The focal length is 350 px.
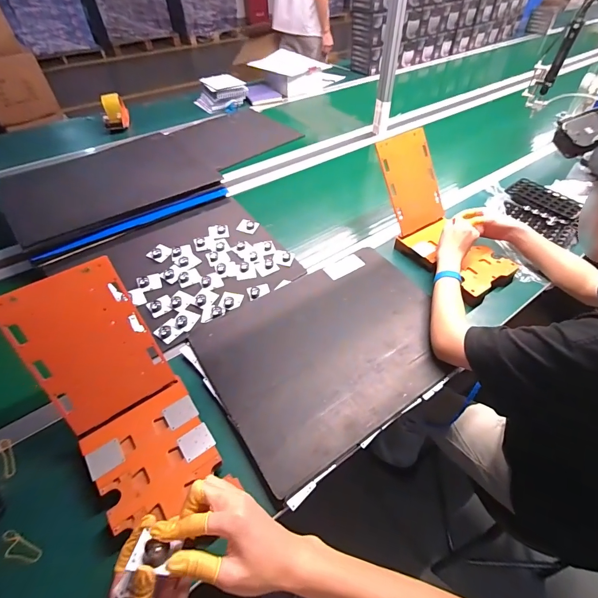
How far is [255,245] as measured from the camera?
35.19 inches

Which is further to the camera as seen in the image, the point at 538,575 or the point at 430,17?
the point at 430,17

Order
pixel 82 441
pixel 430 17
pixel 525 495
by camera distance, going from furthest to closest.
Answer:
pixel 430 17, pixel 525 495, pixel 82 441

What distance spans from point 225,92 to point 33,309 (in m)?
1.261

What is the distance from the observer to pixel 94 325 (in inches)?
21.89

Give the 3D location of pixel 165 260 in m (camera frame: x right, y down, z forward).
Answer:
(-0.314, -0.091, 0.843)

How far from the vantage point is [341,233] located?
3.094ft

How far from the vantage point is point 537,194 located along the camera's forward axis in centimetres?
96.0

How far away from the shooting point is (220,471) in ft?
1.779

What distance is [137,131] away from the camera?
139.6cm

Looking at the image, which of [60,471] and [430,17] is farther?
[430,17]

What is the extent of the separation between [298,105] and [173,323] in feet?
4.702

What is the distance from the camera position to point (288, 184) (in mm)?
1083

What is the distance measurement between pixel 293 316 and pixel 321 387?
174 millimetres

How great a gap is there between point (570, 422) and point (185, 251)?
0.824 m

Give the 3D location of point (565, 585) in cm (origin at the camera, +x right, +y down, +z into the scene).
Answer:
(79.0, 84.8, 100.6)

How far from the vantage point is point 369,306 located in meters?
0.741

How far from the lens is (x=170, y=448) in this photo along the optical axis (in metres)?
0.550

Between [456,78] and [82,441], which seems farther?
[456,78]

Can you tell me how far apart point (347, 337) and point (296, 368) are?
119mm

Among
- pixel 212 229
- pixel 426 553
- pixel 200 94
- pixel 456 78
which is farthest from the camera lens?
pixel 456 78

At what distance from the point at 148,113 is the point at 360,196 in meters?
0.970

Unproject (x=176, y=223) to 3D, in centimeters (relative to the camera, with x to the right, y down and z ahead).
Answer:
(-31.7, -19.7, 92.7)
